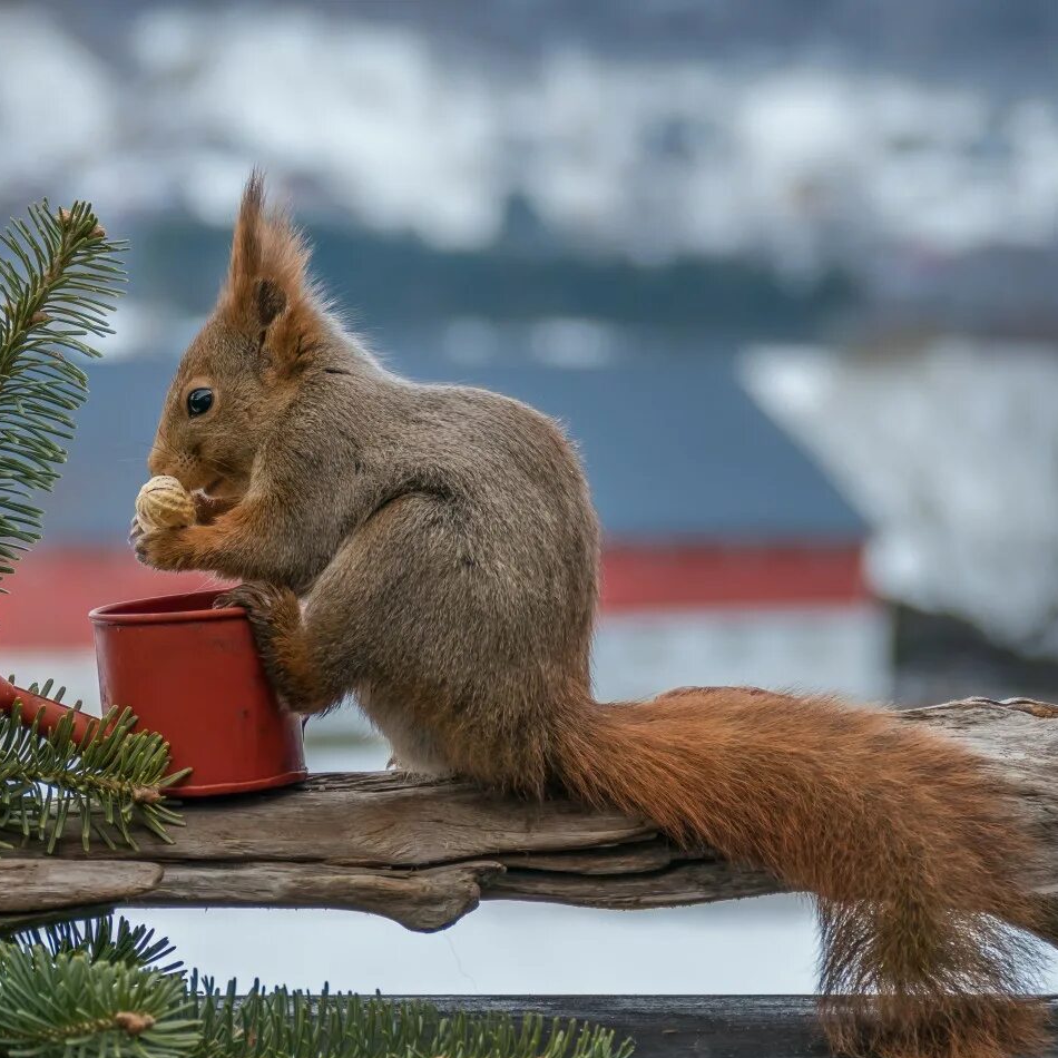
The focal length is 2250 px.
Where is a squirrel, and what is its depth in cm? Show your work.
Location: (502, 658)
Edge pixels: (182, 365), (1044, 1021)
Size in pixels = √((1044 - 182)² + (1021 - 365)²) = 1083 px
Physical size ≈ 32.1 cm
Depth = focal length × physical size / size in pixels = 2250 × 32.1 / 1083 = 66.7 cm
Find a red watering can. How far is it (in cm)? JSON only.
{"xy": [164, 694], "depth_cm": 64.0}
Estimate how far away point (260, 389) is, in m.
0.73
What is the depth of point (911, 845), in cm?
63.2
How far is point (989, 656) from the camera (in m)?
0.99
